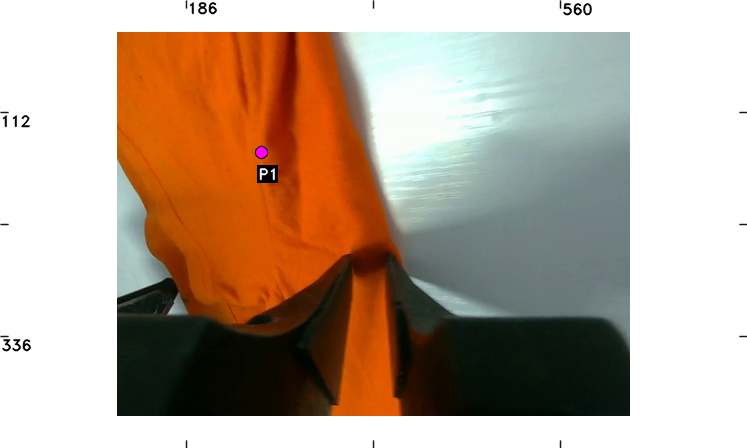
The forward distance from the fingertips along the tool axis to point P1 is 0.039 metres.
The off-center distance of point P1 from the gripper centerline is 0.051 metres to the left.
